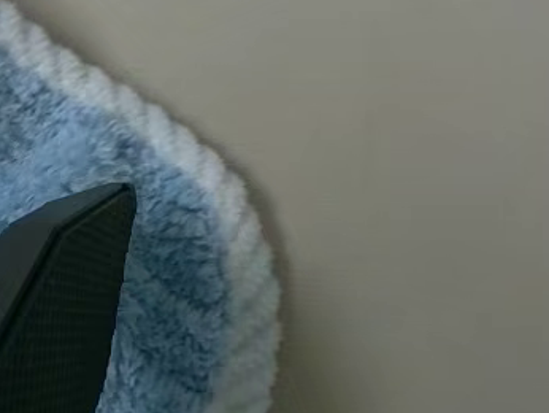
distance from camera to the surface at 168,294 (centimetres):
10.5
the surface at 267,401 ↔ the surface at 421,72 distance (centimetres):
6.9
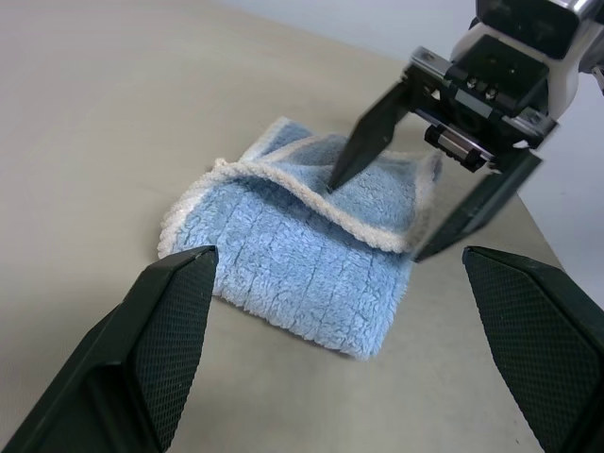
distance from camera to the surface at 193,231 (centimetres):
17.6
the surface at 467,233 ↔ the surface at 364,245 distance (centimetres):
5.0
